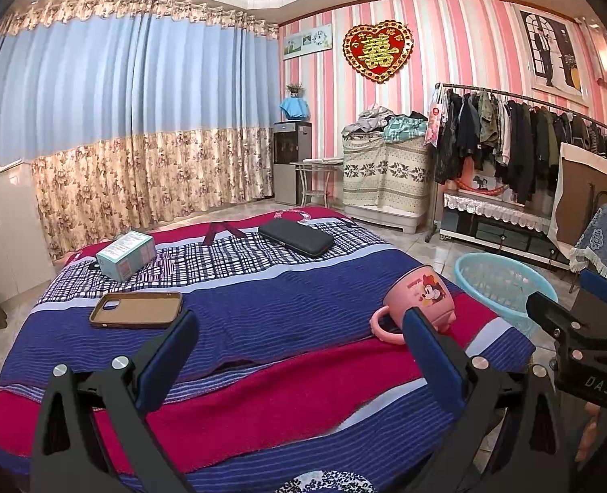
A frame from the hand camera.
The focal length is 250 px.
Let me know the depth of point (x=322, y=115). approximately 106.1 in
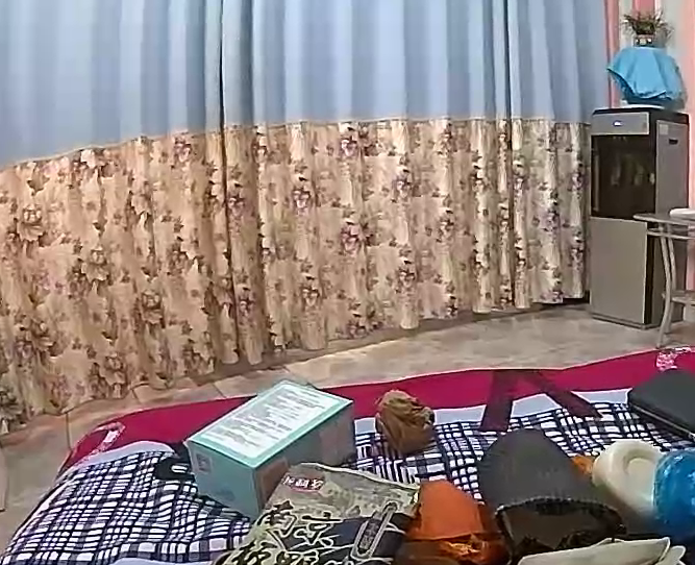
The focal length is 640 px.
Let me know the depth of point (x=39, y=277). approximately 84.7 in
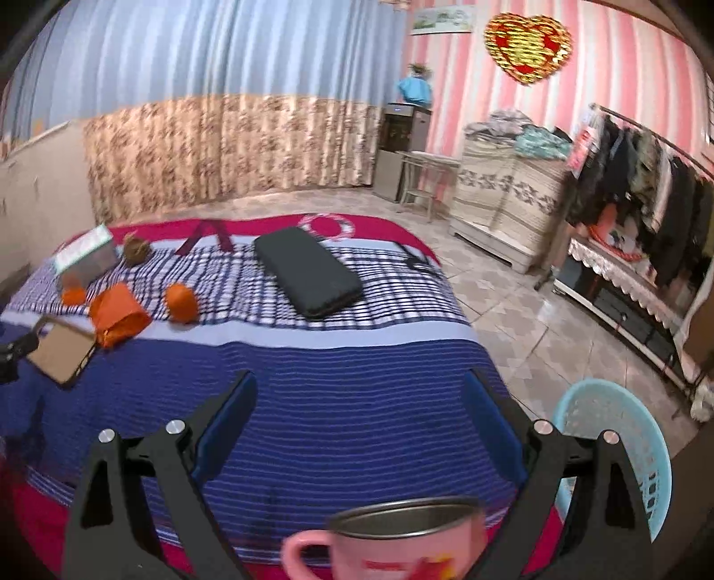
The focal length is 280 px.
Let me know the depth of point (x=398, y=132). approximately 92.9 in
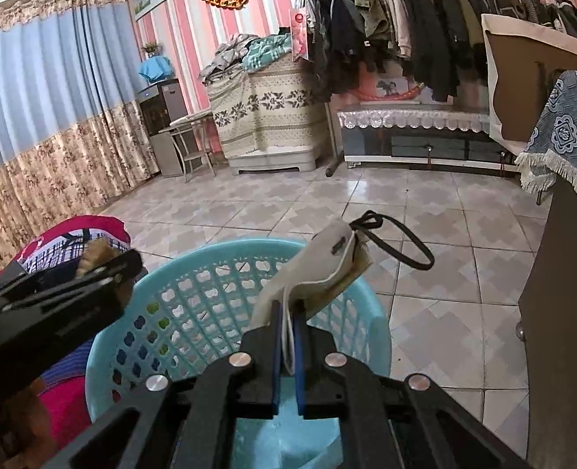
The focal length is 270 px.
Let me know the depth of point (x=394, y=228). approximately 43.6 in
